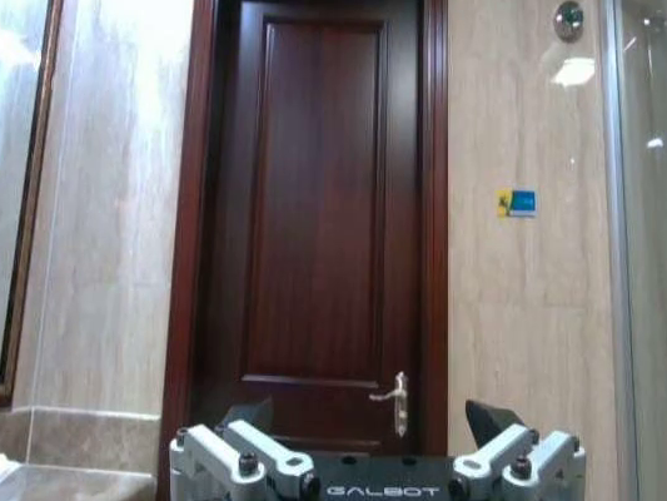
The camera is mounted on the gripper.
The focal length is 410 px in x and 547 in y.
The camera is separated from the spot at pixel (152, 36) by 51.5 in.
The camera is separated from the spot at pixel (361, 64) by 54.2 in.
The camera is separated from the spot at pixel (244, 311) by 49.7 in.
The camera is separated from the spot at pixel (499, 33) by 49.6 in.
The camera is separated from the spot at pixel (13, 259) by 43.0 in.
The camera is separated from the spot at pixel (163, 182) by 48.8 in.
